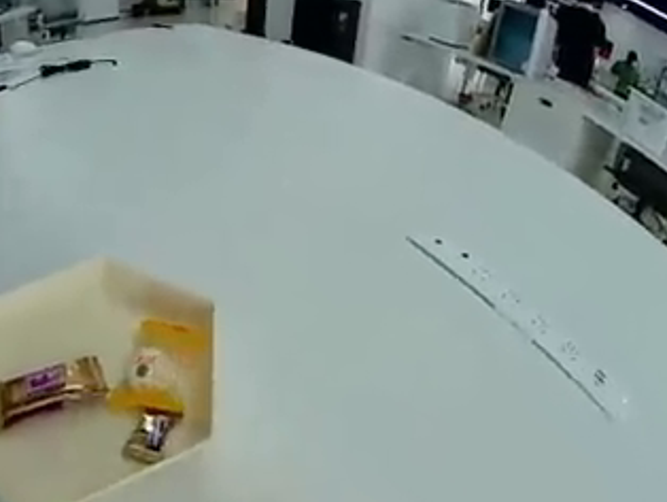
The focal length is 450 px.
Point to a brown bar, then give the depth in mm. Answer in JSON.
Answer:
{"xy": [47, 390], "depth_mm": 235}

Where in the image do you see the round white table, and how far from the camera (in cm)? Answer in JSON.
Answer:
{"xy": [425, 262], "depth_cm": 47.0}

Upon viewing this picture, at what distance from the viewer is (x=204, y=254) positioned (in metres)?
0.41

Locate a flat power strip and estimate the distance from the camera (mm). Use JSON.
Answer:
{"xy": [521, 326], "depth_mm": 418}

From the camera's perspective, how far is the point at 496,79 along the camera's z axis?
13.666 feet

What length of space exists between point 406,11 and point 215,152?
8.804 feet

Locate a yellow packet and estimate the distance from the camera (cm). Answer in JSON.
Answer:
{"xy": [154, 364], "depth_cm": 26.8}

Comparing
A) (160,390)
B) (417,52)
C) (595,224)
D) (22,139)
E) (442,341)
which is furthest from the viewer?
(417,52)

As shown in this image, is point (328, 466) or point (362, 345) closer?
point (328, 466)

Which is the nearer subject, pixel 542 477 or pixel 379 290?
pixel 542 477

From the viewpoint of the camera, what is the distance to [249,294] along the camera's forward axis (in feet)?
1.24

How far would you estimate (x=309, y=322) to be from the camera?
1.191ft

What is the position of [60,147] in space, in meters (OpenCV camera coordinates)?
(-0.392, -0.175, 0.571)

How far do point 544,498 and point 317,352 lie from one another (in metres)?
0.21

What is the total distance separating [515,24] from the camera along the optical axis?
2.04m

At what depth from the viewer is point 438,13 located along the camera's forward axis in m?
2.35

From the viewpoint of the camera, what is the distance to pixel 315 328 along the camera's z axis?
0.36 meters

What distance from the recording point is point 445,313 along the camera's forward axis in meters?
0.41

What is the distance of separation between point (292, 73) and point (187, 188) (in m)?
0.65

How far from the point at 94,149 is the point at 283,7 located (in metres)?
2.91

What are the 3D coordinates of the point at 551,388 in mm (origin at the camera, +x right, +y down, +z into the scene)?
(203, 111, 360)
